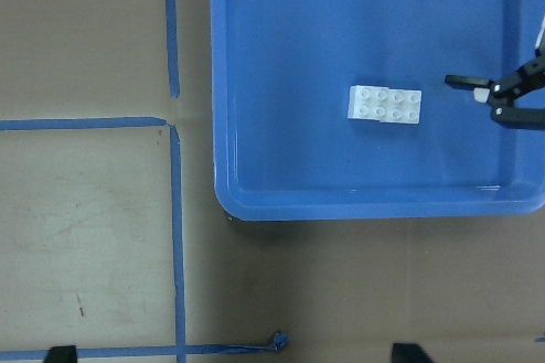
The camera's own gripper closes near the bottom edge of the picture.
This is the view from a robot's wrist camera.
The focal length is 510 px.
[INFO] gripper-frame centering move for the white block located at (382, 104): 16.4 centimeters right, 7.9 centimeters up
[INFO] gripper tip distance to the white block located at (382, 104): 39.2 centimeters
